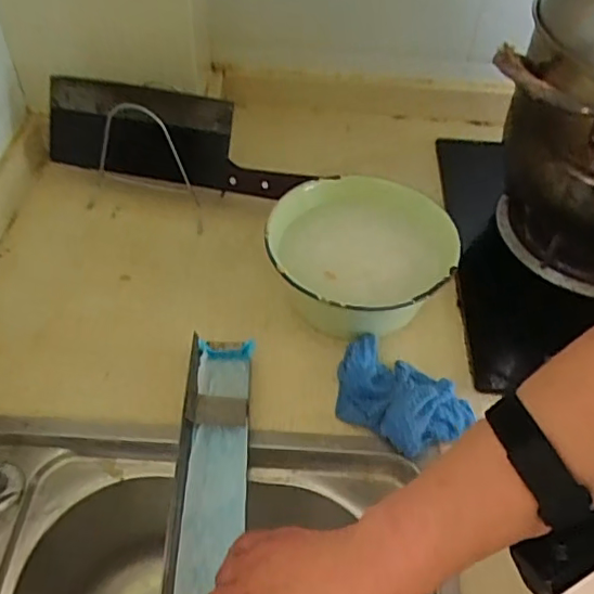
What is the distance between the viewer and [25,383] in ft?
1.84

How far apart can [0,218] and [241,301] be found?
0.30 meters

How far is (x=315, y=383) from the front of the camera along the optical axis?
1.896 feet

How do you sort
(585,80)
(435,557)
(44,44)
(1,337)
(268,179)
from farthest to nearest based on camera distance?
(44,44) > (268,179) > (1,337) > (585,80) > (435,557)

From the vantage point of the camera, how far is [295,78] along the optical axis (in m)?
0.86

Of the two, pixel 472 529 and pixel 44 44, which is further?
pixel 44 44

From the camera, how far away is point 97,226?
0.73m

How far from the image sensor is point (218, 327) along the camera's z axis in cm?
60.6

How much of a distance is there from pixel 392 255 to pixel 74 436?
341 mm

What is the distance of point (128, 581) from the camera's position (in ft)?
1.98

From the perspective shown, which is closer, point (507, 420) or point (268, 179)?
point (507, 420)

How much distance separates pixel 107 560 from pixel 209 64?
0.68 meters

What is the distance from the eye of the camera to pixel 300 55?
3.087ft

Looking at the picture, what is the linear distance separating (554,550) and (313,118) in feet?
2.25

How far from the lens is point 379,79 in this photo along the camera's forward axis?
0.85 metres

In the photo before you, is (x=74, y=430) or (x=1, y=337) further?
(x=1, y=337)

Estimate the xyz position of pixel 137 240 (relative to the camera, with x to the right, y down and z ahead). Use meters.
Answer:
(-0.183, -0.065, 0.715)

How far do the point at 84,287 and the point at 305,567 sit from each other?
1.366 feet

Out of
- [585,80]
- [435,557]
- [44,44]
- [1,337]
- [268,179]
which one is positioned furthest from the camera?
[44,44]

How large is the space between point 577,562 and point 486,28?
673mm

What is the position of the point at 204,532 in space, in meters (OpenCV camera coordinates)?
(-0.070, 0.178, 0.472)

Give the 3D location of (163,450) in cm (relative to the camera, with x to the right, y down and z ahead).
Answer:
(-11.6, 13.3, 54.1)

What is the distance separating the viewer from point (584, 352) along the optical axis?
31.7cm
